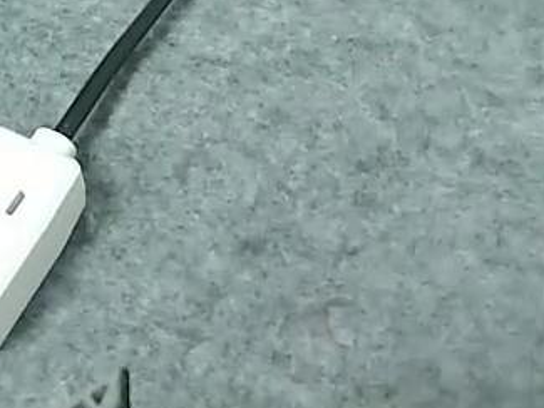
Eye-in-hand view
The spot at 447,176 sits 0.197 m from the camera.
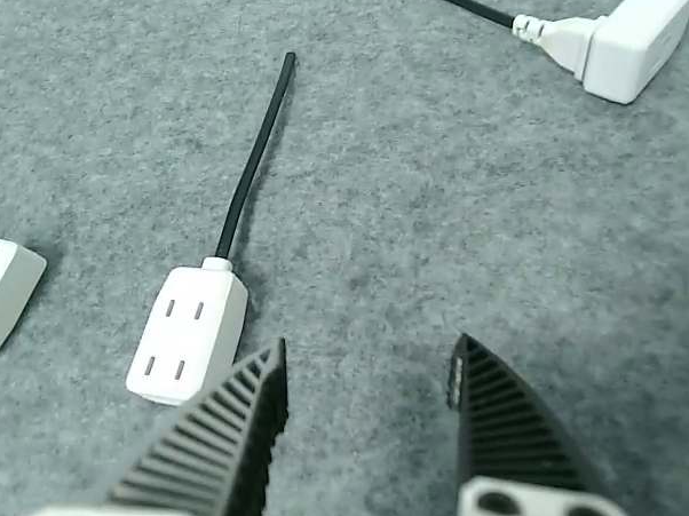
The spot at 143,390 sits 0.160 m from the camera.
